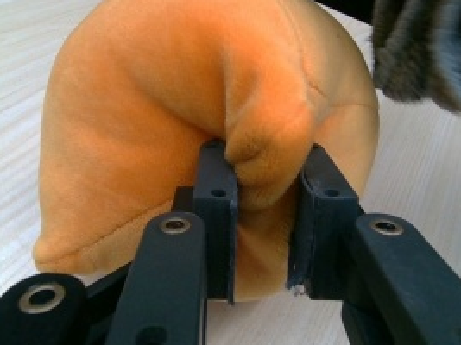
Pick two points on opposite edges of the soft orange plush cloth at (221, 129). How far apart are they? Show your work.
Real size ≈ 10.7 cm
Edge pixels: (46, 103), (373, 153)
Size in the image = √((373 - 46)² + (153 - 103)²) = 331 px
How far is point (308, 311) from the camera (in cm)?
16.7
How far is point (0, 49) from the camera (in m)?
0.263
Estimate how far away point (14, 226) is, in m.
0.171
